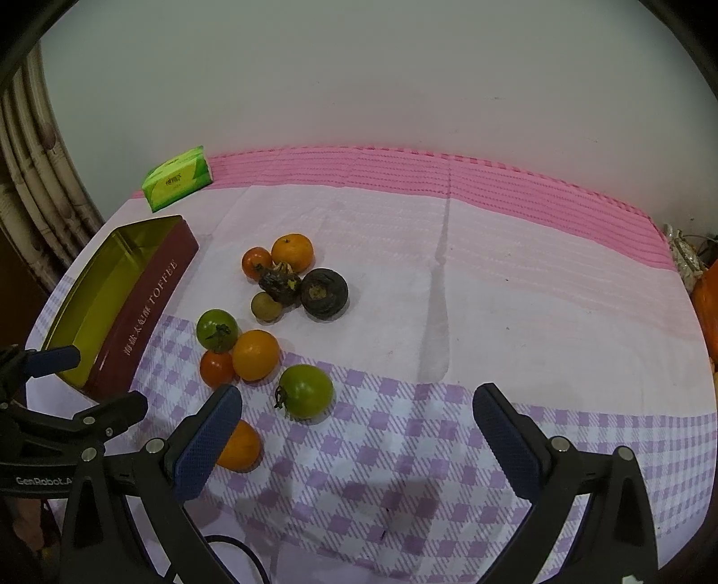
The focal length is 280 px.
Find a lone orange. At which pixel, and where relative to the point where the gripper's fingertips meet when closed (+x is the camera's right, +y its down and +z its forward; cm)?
(240, 447), offset (-7.5, 5.4, 1.9)

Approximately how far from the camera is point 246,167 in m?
0.440

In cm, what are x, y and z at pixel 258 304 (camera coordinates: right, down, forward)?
(-8.1, 0.0, 21.9)

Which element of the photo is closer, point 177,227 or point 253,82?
point 177,227

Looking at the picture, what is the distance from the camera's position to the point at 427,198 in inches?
12.92

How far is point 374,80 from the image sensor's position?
33.5cm

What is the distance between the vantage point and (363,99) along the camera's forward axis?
36.6 cm

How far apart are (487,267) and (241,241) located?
274 mm

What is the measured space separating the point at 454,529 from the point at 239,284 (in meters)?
0.279

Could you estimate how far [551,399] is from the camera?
0.169m

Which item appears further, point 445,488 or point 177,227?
point 177,227

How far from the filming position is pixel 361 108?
0.381 m

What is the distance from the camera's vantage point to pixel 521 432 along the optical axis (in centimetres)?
6.8

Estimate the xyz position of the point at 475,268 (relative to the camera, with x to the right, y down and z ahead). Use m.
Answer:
(0.116, -0.035, 0.251)

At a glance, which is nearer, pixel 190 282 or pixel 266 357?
pixel 266 357

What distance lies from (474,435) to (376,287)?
14.9 centimetres

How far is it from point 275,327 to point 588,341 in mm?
291

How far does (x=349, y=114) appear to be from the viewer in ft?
1.297
